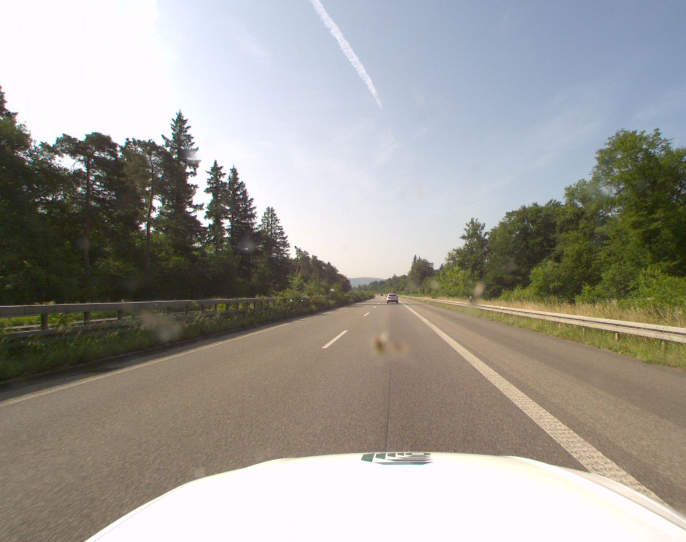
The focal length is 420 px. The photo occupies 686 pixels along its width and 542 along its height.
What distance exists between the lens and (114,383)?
26.6 ft

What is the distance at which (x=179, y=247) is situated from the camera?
71052mm

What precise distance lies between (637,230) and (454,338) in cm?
3552

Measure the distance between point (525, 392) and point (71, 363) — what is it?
907 cm

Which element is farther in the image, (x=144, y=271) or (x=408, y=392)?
(x=144, y=271)

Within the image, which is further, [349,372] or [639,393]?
[349,372]

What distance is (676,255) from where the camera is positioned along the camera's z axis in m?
42.0

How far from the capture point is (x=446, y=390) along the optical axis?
21.3ft

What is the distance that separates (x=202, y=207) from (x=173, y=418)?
74.5m

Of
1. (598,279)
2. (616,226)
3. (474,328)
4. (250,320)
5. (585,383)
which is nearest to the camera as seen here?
(585,383)

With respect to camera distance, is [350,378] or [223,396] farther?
[350,378]

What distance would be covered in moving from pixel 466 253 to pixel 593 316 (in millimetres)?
66178

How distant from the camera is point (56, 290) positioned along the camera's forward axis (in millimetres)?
44136

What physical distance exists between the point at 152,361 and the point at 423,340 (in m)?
7.88

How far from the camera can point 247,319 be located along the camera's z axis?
20.7 meters

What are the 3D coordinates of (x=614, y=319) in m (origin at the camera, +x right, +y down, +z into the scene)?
(9.04, 1.60, 13.08)

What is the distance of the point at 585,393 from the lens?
5.96 m

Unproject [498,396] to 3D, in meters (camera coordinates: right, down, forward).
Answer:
(2.36, 1.85, 6.04)

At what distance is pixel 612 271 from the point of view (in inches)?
1693

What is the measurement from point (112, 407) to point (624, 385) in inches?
308

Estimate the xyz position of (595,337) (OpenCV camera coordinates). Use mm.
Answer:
(7424, 1929, 11592)

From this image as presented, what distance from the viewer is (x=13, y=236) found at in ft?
137

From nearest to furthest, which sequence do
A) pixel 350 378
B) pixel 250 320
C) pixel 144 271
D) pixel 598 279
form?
1. pixel 350 378
2. pixel 250 320
3. pixel 598 279
4. pixel 144 271
